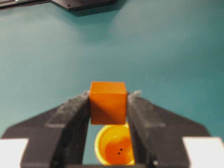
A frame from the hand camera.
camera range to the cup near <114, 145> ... 12 inches
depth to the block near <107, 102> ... 6 inches
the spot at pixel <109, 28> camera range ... 16 inches
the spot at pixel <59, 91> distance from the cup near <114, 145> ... 5 inches
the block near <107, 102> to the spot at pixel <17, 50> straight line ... 12 inches
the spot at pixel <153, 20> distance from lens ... 17 inches
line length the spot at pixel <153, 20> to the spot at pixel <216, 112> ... 8 inches
